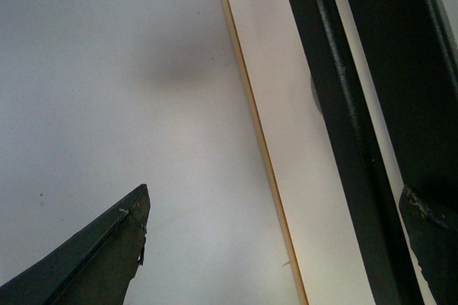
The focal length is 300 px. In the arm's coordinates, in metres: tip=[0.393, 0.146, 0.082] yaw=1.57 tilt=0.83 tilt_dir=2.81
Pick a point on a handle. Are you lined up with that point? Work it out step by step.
Handle: at (335, 131)
Where the gripper would land if it went straight down: (192, 197)
Gap right in the picture ≈ 0.011 m
Gap up in the picture ≈ 0.017 m
Picture right, in the arm's axes = (cos(yaw), sin(yaw)) = (cos(1.57), sin(1.57)) = (0.001, 1.000)
Picture up, in the arm's axes = (-sin(yaw), cos(yaw)) = (-1.000, 0.001)
Move = gap right × picture right + gap up × picture up = 0.011 × (0.001, 1.000) + 0.017 × (-1.000, 0.001) = (-0.017, 0.011) m
Goal = tip + move = (0.393, 0.146) + (-0.017, 0.011) = (0.376, 0.157) m
Length of the move = √((-0.017)² + 0.011²) = 0.02025 m
Lined up (within 0.02 m)? 0.02025 ≥ 0.02, so no
